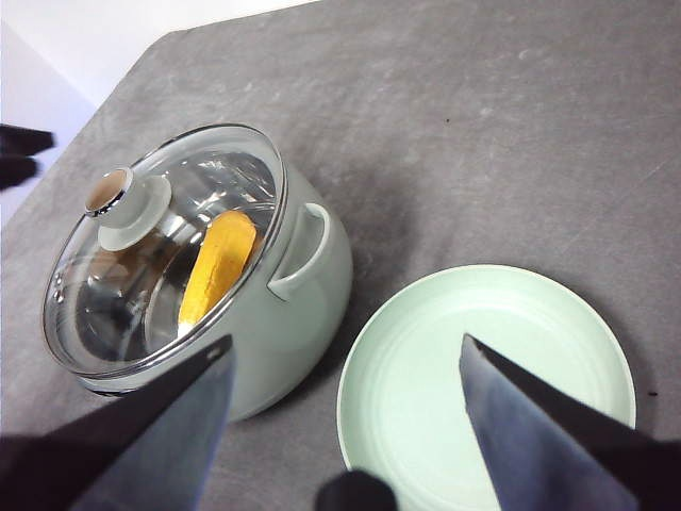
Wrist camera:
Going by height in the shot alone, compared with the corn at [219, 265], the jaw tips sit lower.
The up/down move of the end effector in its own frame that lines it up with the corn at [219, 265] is 9.3 cm down.
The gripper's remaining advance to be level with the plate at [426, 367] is 20.1 cm.
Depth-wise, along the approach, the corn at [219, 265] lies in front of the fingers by 28.2 cm.
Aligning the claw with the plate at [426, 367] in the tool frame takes 6.1 cm right and 14.6 cm down.
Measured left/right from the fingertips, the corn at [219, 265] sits 11.5 cm left.
